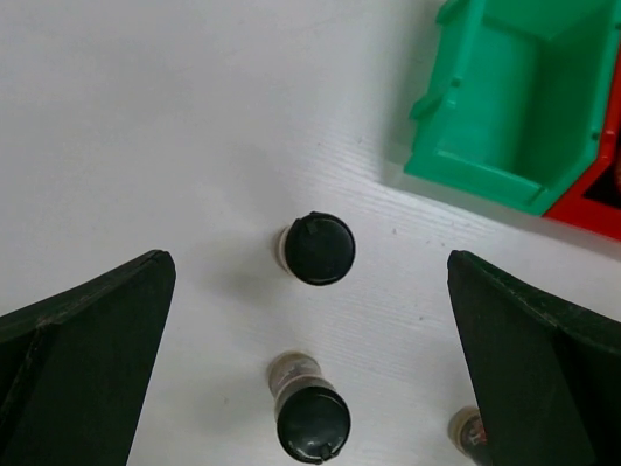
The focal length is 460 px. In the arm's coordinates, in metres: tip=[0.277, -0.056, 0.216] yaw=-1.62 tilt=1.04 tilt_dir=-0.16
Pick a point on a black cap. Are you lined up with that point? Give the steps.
Black cap: pixel (315, 416)
Where the gripper would land if lowered straight down: (281, 265)
Error right in the image ≈ 0.019 m
Error up in the image ≈ -0.081 m
Image right, in the arm's axes = (cos(yaw), sin(yaw)) = (cos(-1.62), sin(-1.62)) = (-0.049, -0.999)
Image up, in the arm's axes = (-sin(yaw), cos(yaw)) = (0.999, -0.049)
Move = error right × image right + error up × image up = 0.019 × (-0.049, -0.999) + (-0.081) × (0.999, -0.049) = (-0.082, -0.015) m
New position = tip + move = (0.277, -0.056) + (-0.082, -0.015) = (0.195, -0.071) m
Distance to move = √((-0.082)² + (-0.015)²) = 0.083 m
Lined up (within 0.02 m)? 0.083 ≥ 0.02, so no
